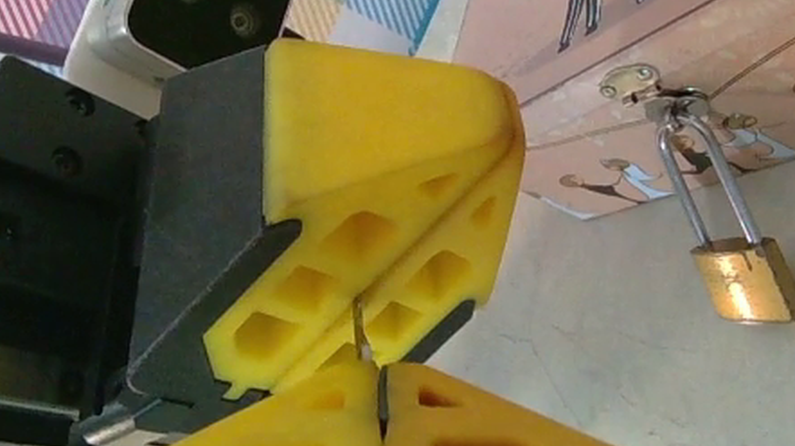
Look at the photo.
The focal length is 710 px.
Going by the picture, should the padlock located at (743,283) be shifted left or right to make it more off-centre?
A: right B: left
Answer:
A
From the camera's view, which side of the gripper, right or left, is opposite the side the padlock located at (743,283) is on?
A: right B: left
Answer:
B
